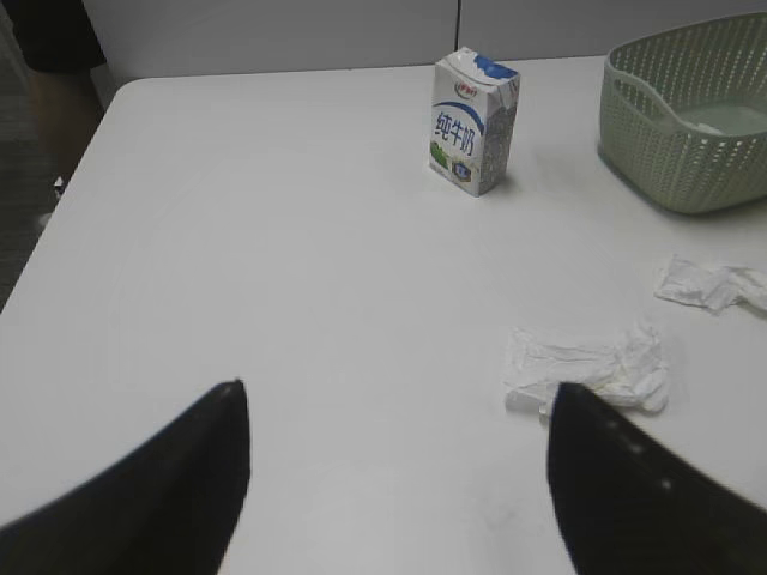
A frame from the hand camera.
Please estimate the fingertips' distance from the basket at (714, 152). The basket lies roughly 0.41 m from the fingertips.
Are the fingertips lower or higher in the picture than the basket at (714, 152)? In the picture, the fingertips appear lower than the basket at (714, 152).
